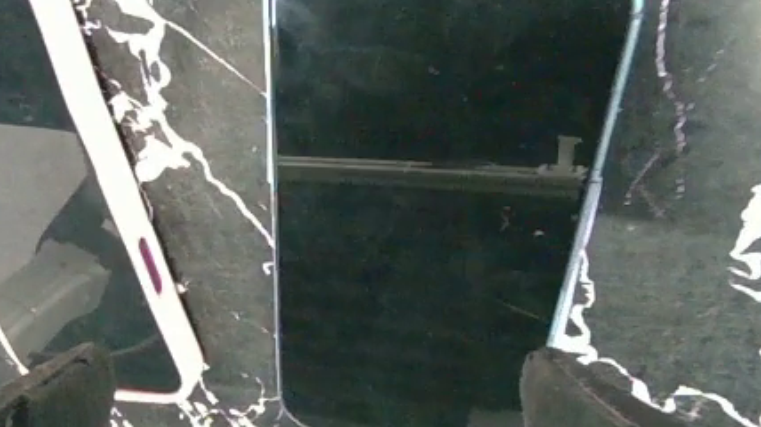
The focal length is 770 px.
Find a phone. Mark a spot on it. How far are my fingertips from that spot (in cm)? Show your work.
Where the fingertips would meet: at (314, 362), depth: about 14.9 cm
Phone: at (456, 18), depth: about 15.7 cm
Ahead = object depth - fingertip depth = 15.7 - 14.9 = 0.8 cm
Right of the fingertips: about 2.8 cm
Down from the fingertips: about -6.9 cm
Total distance = sqrt(ahead^2 + right^2 + down^2) = sqrt(0.8^2 + 2.8^2 + (-6.9)^2) = 7.5 cm
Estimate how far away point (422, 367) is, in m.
0.21
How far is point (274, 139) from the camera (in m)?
0.18
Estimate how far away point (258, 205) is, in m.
0.21
